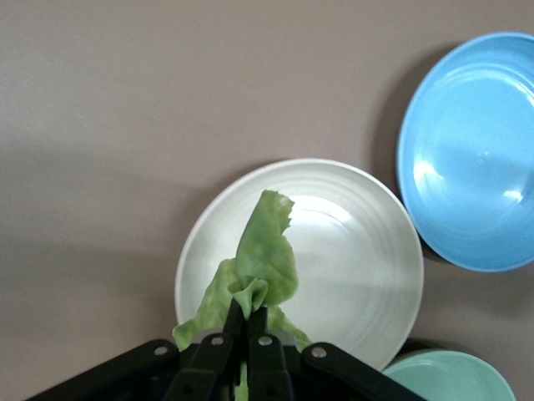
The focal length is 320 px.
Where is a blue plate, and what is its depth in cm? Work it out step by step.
Pixel: (465, 148)
Edges: (465, 43), (465, 267)
Span in pixels = 267 - 43 = 224 px
Real span ≈ 18.1 cm
Depth = focal length × real span / span in pixels = 320 × 18.1 / 224 = 25.9 cm
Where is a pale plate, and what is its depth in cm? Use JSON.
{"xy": [351, 234], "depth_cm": 26.8}
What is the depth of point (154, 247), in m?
0.244
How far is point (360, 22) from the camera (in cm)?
25.7
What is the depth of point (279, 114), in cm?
25.2
